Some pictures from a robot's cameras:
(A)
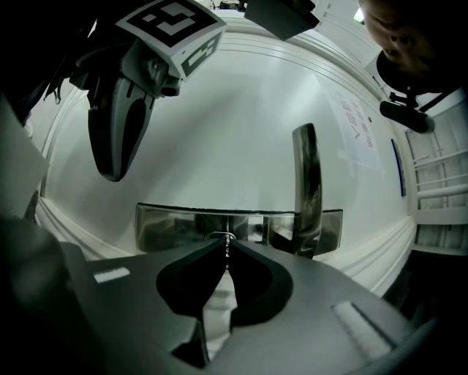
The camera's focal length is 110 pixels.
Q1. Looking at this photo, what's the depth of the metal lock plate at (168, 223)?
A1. Approx. 13 centimeters

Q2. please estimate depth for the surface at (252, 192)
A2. Approx. 15 centimeters

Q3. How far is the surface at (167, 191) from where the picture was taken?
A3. Approx. 14 centimeters

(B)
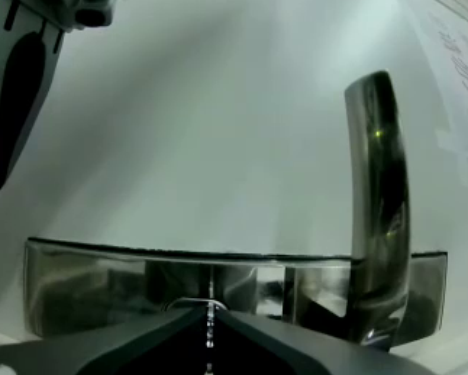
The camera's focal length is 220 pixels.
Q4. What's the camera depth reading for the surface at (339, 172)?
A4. Approx. 15 centimeters

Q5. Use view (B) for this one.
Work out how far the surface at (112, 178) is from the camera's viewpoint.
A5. Approx. 14 centimeters

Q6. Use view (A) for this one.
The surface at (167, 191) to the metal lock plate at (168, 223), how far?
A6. Approx. 4 centimeters

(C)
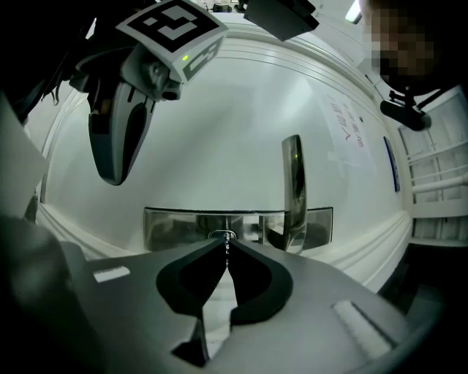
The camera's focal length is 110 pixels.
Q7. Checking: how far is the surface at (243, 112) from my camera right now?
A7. Approx. 18 centimeters

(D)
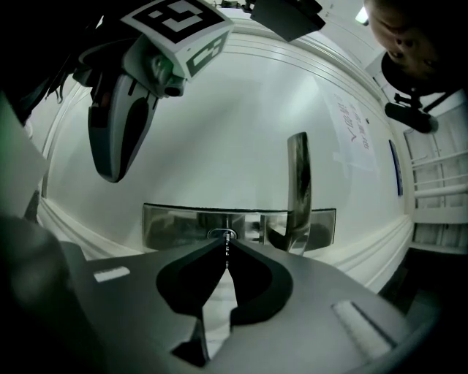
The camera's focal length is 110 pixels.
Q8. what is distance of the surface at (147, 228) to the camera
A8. Approx. 14 centimeters

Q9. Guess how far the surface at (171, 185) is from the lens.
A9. Approx. 15 centimeters

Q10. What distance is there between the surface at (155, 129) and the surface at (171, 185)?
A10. Approx. 11 centimeters

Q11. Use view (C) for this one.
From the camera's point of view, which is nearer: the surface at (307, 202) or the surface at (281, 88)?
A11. The surface at (307, 202)

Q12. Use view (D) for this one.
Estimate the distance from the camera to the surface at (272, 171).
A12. Approx. 16 centimeters

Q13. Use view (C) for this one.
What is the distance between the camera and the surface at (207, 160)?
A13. Approx. 16 centimeters

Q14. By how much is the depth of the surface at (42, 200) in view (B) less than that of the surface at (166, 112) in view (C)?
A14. 3 centimeters

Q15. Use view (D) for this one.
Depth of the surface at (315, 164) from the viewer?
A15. Approx. 17 centimeters

